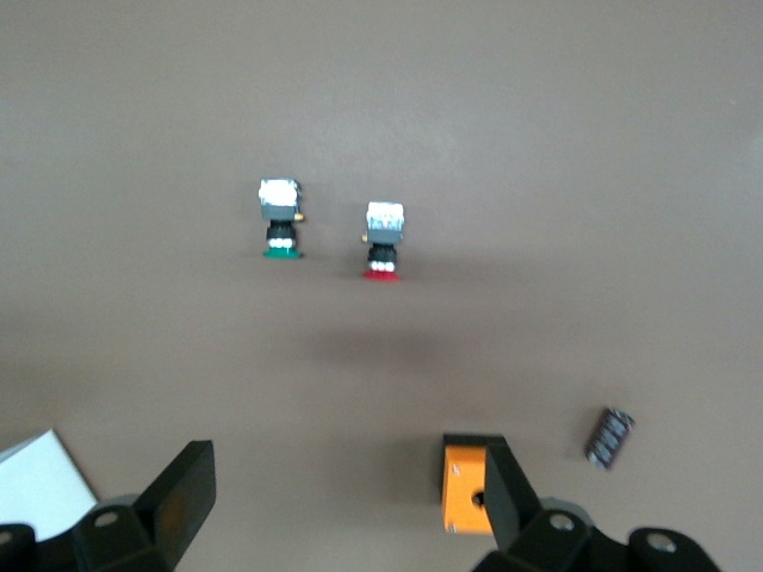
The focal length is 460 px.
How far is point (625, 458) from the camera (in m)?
0.526
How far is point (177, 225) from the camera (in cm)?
48.3
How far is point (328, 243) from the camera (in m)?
0.485
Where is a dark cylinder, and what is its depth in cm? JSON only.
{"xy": [615, 423], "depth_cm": 49.5}
